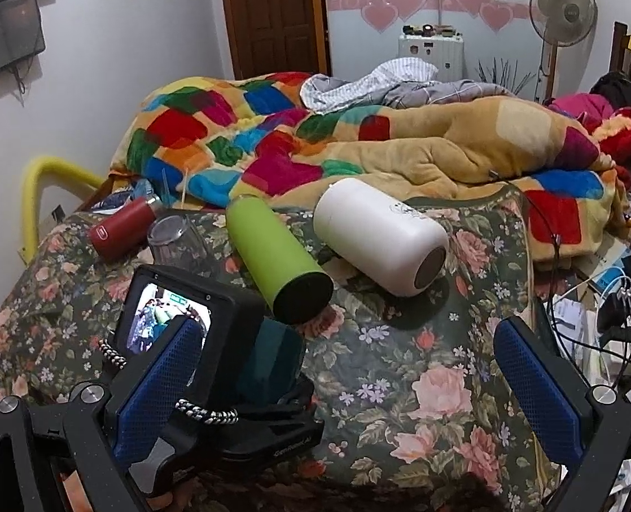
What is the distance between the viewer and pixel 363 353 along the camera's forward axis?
0.316 metres

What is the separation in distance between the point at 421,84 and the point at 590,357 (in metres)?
0.763

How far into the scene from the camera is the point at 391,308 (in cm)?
34.8

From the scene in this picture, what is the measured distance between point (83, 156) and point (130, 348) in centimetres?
166.7

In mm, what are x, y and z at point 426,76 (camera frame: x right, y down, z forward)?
(352, -571, 971)

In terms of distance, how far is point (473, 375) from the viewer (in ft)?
0.922

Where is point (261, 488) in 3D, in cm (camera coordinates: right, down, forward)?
(-5.2, 21.1, 26.3)

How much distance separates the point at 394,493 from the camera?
0.233m

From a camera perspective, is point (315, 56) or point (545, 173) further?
point (315, 56)

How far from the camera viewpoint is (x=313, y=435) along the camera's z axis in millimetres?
207

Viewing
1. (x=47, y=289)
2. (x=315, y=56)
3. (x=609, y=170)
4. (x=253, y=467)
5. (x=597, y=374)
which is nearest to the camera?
(x=253, y=467)

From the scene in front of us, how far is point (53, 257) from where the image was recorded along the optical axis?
1.831 feet

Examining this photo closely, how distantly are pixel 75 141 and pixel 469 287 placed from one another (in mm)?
1715

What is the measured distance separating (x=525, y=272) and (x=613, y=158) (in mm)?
629

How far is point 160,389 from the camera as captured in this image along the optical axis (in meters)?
0.092

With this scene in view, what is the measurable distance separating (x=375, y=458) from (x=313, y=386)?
0.262 ft

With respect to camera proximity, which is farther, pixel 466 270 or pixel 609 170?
pixel 609 170

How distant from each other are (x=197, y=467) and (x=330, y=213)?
277 millimetres

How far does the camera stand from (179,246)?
1.182 ft

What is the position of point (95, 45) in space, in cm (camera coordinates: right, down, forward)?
(-116.2, -102.6, 127.7)

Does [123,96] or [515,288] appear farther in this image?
[123,96]

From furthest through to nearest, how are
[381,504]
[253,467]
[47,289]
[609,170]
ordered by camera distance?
[609,170] > [47,289] > [381,504] > [253,467]

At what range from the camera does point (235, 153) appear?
88.5 cm
